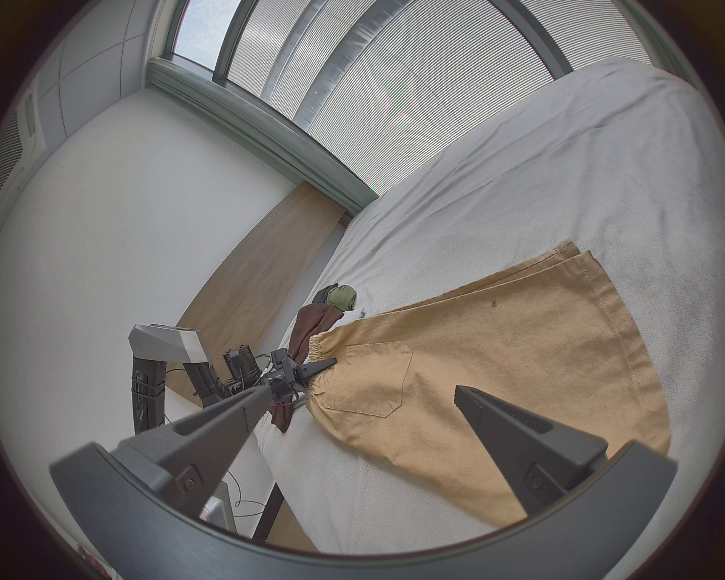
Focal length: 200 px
(1) How much distance lies between the spot at x=469, y=341 and the spot at x=520, y=376, point to point? Give it in millimetres.
Solution: 76 millimetres
(2) please estimate depth for the spot at x=512, y=170
Give it in millimetres.
Solution: 326 millimetres
(3) distance from the spot at x=259, y=153 to the spot at x=512, y=170? Give it in millimetres.
Solution: 1573 millimetres
(4) What's the range from the camera to the spot at x=520, y=376? Give it in millimetres.
Solution: 144 millimetres
(5) From where this photo was taken, how far away is the spot at x=259, y=153? Give it in millimetres.
Solution: 1164 millimetres
(6) Need the camera-distance difference: the spot at x=509, y=183 minus the spot at x=469, y=341. Give it in millimetres.
Solution: 102 millimetres
(7) Measure the straight-line distance from the spot at x=259, y=339 to the spot at x=509, y=183. Give it in millimetres.
Solution: 1093 millimetres
